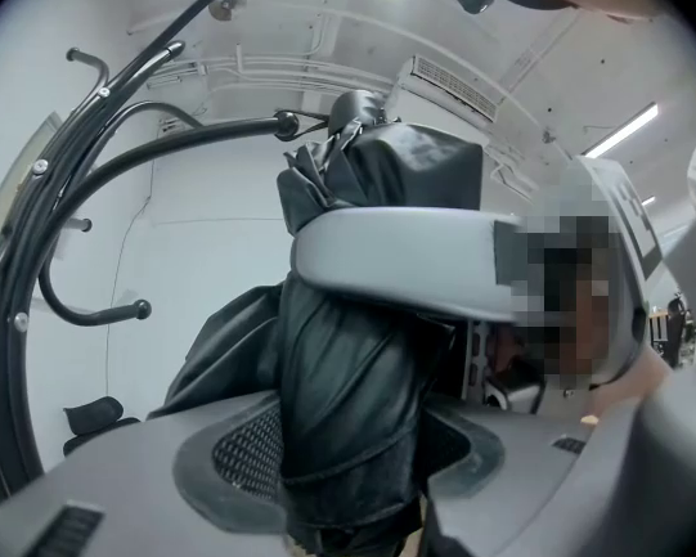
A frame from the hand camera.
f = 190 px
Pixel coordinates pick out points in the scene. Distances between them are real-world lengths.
point-to-point distance the spot at pixel (463, 444)–the spot at pixel (268, 279) ... 1172 millimeters.
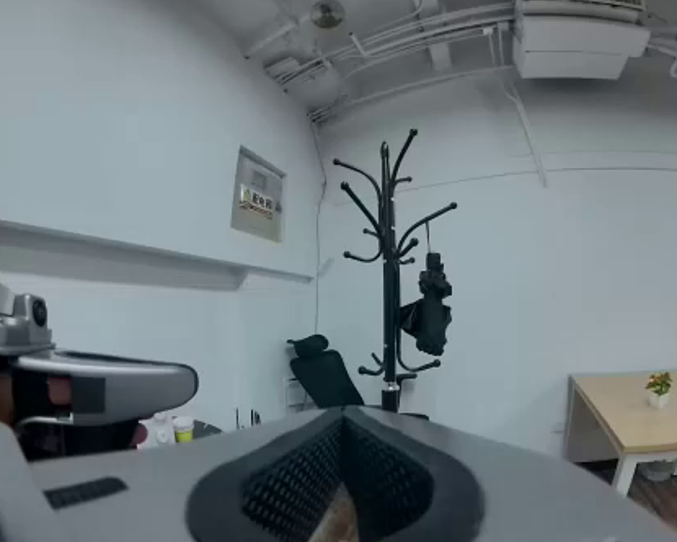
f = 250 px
point-to-point distance the spot at pixel (416, 121)–the spot at pixel (351, 351) ... 1948 millimeters.
